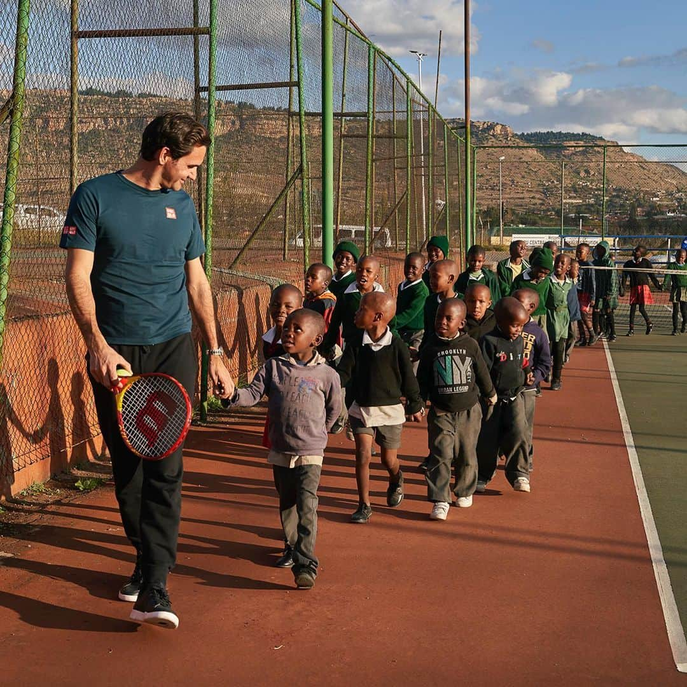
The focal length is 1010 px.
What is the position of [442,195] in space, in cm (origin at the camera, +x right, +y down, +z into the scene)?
(264, -394, 2688)

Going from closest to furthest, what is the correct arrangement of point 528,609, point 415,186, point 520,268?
point 528,609 < point 520,268 < point 415,186

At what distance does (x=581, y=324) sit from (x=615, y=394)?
638 centimetres

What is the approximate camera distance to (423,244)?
70.9ft

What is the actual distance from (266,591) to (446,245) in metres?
7.91

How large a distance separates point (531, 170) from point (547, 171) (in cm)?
1208

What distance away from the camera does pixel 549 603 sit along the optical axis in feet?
16.8

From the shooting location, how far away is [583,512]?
691 centimetres

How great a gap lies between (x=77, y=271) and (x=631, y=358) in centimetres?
1306

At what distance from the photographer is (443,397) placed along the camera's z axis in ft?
22.5

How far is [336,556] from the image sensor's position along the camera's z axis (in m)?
5.85

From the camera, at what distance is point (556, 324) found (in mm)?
12734

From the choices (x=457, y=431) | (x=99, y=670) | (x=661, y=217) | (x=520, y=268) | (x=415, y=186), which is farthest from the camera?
(x=661, y=217)

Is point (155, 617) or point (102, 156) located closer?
point (155, 617)

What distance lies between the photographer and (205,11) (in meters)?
9.02

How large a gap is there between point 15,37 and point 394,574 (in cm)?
383

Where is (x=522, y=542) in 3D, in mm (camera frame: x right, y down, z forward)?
(1104, 1226, 6215)

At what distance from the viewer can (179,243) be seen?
4.76 m

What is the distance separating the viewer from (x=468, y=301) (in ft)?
26.3

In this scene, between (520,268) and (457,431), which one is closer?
(457,431)

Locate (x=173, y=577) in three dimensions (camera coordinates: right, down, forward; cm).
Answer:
(-92, 126, 544)

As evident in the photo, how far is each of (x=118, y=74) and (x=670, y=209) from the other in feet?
107

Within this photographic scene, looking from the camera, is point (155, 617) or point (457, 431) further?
point (457, 431)
